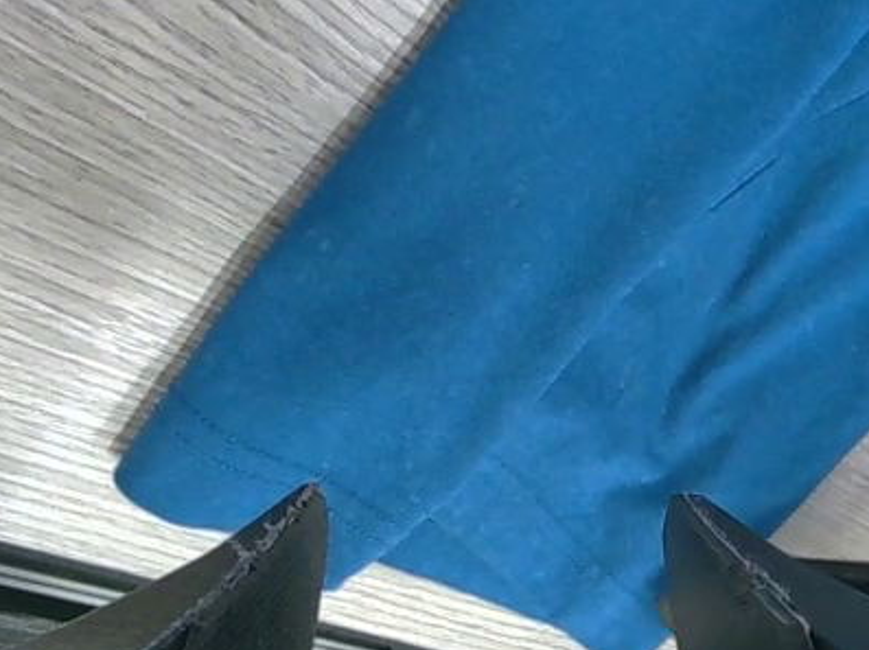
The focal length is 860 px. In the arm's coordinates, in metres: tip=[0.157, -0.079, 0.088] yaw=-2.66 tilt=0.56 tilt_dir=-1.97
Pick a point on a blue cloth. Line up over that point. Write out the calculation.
Blue cloth: at (740, 128)
Spot straight below the gripper: (367, 337)
Offset right in the picture ≈ 0.100 m
Offset up in the picture ≈ 0.041 m
Picture right, in the arm's axes = (cos(yaw), sin(yaw)) = (cos(-2.66), sin(-2.66)) = (-0.886, -0.463)
Picture up, in the arm's axes = (-sin(yaw), cos(yaw)) = (0.463, -0.886)
Move = offset right × picture right + offset up × picture up = 0.100 × (-0.886, -0.463) + 0.041 × (0.463, -0.886) = (-0.070, -0.083) m
Goal = tip + move = (0.157, -0.079) + (-0.070, -0.083) = (0.087, -0.162) m
Length of the move = √((-0.070)² + (-0.083)²) = 0.109 m
Lined up already (within 0.02 m)? 0.109 ≥ 0.02, so no
